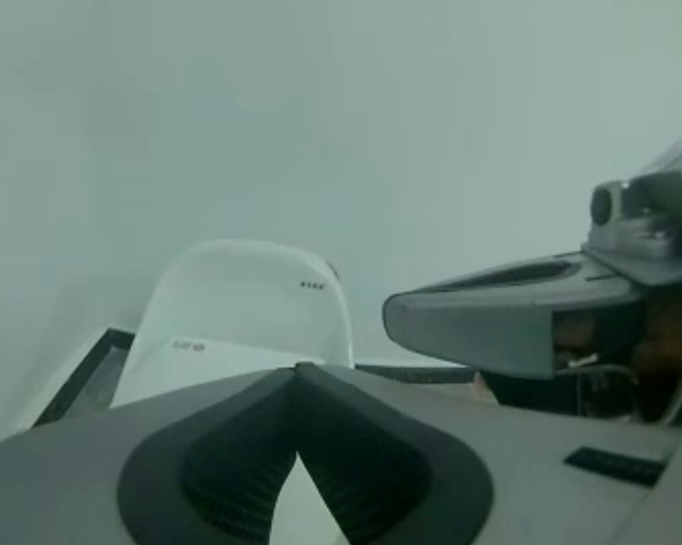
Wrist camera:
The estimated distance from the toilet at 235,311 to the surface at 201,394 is 49 centimeters.
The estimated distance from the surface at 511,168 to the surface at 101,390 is 138 centimeters.
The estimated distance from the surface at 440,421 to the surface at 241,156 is 76 centimeters.
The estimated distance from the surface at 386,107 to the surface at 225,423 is 77 centimeters.
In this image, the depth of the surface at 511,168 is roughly 80 centimeters.
